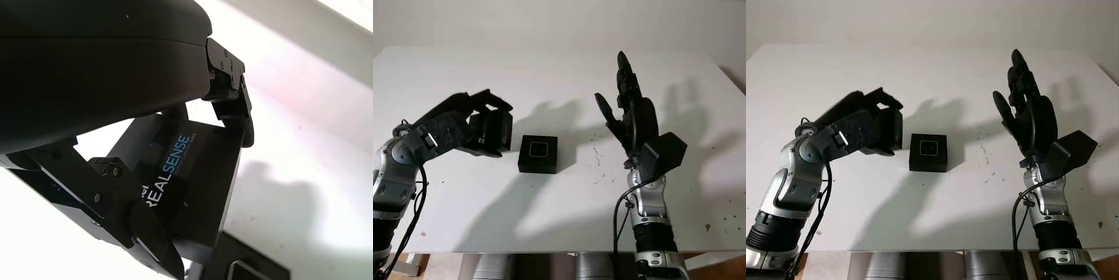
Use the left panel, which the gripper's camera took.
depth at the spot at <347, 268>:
323 millimetres
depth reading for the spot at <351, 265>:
330 millimetres
